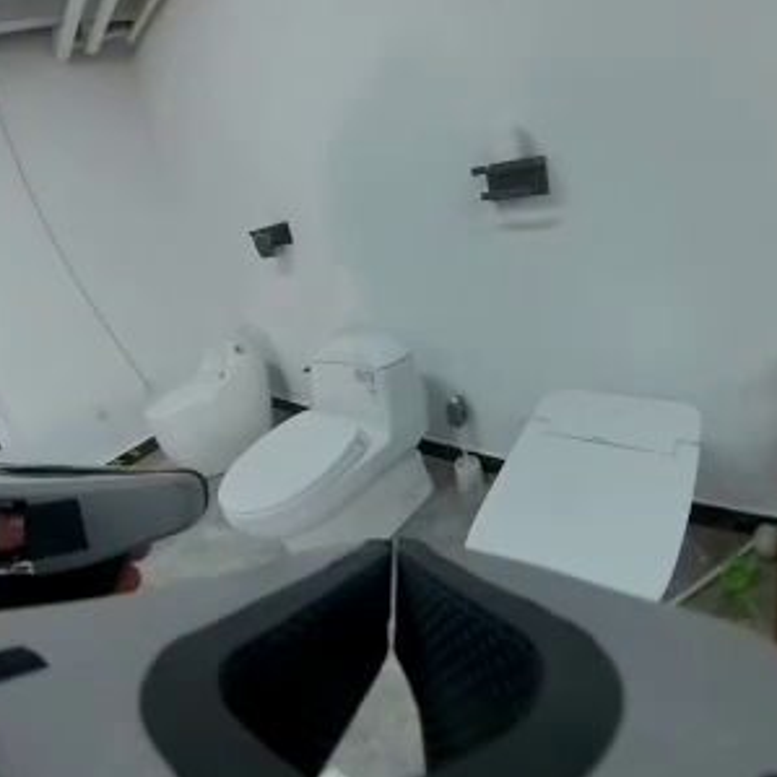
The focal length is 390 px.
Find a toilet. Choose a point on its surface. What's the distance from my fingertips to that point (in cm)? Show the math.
Where the fingertips would meet: pixel (375, 543), depth: about 10.7 cm
Toilet: pixel (341, 474), depth: about 108.5 cm
Ahead = object depth - fingertip depth = 108.5 - 10.7 = 97.8 cm
Right of the fingertips: about -15.8 cm
Down from the fingertips: about 27.6 cm
Distance = sqrt(ahead^2 + right^2 + down^2) = sqrt(97.8^2 + (-15.8)^2 + 27.6^2) = 102.8 cm
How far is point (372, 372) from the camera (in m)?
1.198
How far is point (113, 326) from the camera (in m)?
2.051
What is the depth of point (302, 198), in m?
1.476
